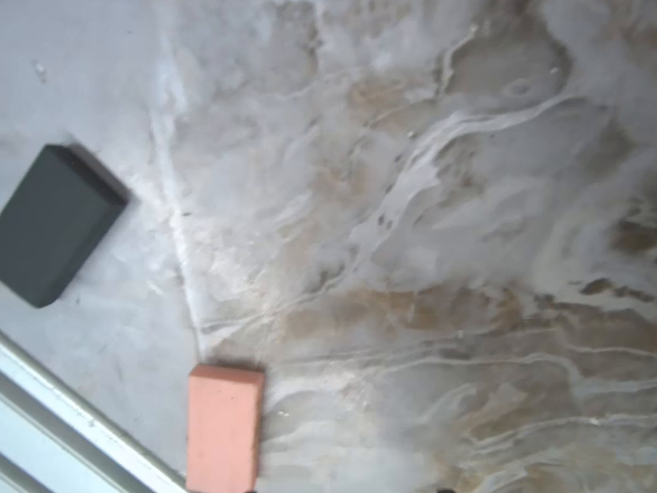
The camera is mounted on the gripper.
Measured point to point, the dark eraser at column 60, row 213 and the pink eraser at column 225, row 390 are 2.9 inches apart.
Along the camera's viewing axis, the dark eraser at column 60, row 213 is 4.7 inches out.
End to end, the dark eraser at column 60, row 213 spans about 1.8 inches.
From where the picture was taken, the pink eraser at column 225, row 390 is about 5.2 inches away.
